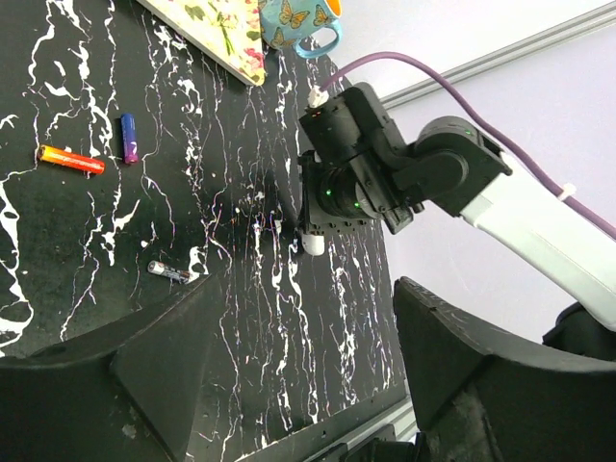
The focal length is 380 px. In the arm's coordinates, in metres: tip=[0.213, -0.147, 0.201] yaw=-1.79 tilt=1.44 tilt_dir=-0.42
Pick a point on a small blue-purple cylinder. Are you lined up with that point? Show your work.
Small blue-purple cylinder: at (129, 135)
Where the gripper would land if lowered straight down: (52, 333)
Error right in the picture ~ 0.007 m
Error up in the picture ~ 0.168 m
Picture right, in the arm's axes = (cos(yaw), sin(yaw)) = (cos(-1.79), sin(-1.79)) = (-0.217, -0.976)
Picture up, in the arm's axes = (-sin(yaw), cos(yaw)) = (0.976, -0.217)
Move = error right * picture right + error up * picture up = 0.007 * (-0.217, -0.976) + 0.168 * (0.976, -0.217) = (0.162, -0.043) m
Target = tip + move = (0.213, -0.147) + (0.162, -0.043) = (0.375, -0.190) m
Length of the move = sqrt(0.162**2 + (-0.043)**2) = 0.168 m
Lined up (within 0.02 m)? 0.168 >= 0.02, so no
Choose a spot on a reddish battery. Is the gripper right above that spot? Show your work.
Reddish battery: at (50, 154)
Where the gripper would land if lowered straight down: (52, 333)
Error right in the picture ~ -0.042 m
Error up in the picture ~ 0.115 m
Picture right, in the arm's axes = (cos(yaw), sin(yaw)) = (cos(-1.79), sin(-1.79)) = (-0.217, -0.976)
Picture up, in the arm's axes = (-sin(yaw), cos(yaw)) = (0.976, -0.217)
Move = error right * picture right + error up * picture up = -0.042 * (-0.217, -0.976) + 0.115 * (0.976, -0.217) = (0.121, 0.016) m
Target = tip + move = (0.213, -0.147) + (0.121, 0.016) = (0.334, -0.131) m
Length of the move = sqrt(0.121**2 + 0.016**2) = 0.122 m
Lined up (within 0.02 m)? 0.122 >= 0.02, so no
